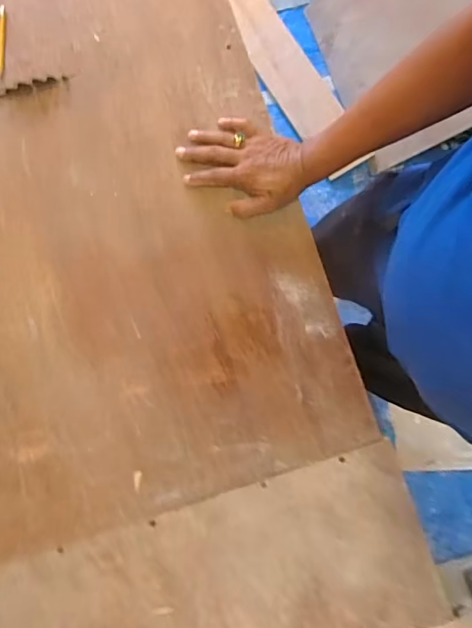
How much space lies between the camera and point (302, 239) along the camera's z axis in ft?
2.061

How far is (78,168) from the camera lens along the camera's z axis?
0.580 m

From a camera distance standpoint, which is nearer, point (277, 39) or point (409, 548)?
point (409, 548)

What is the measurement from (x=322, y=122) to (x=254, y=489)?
3.782 ft

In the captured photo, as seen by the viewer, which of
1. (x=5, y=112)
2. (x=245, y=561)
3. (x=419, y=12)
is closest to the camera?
(x=5, y=112)

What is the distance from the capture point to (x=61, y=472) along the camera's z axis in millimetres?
591

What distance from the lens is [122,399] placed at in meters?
0.602

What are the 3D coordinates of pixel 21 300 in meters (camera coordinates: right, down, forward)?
(-0.290, -0.018, 0.577)

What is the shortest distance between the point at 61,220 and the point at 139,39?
0.298 metres

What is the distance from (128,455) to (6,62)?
22.60 inches

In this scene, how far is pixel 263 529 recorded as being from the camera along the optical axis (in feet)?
2.126

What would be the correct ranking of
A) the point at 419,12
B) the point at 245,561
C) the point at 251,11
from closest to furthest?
the point at 245,561 → the point at 419,12 → the point at 251,11

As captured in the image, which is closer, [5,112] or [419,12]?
[5,112]

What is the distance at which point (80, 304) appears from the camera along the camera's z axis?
0.593 metres

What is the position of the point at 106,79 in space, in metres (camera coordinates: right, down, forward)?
(-0.187, -0.342, 0.582)

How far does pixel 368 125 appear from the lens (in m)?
0.480

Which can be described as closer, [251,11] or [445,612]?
[445,612]

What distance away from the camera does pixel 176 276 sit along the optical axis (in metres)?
0.615

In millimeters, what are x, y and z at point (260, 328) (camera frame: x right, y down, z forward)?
(28, 13, 639)

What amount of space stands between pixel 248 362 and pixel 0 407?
12.95 inches

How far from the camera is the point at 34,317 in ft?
1.914

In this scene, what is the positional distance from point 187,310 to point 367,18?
3.656 feet

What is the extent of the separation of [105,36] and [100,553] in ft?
2.304
